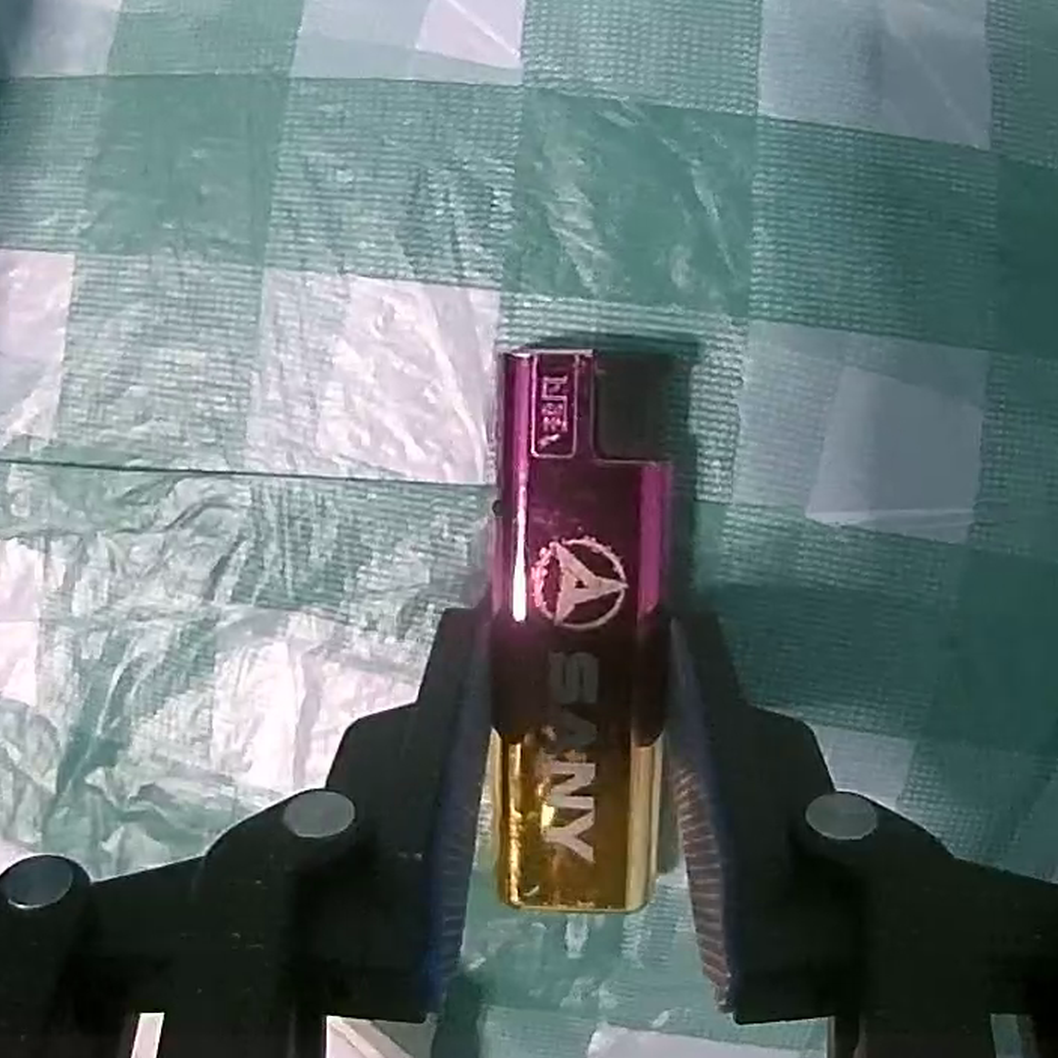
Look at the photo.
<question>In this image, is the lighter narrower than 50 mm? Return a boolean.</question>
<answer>True</answer>
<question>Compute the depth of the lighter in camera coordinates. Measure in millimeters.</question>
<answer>113</answer>
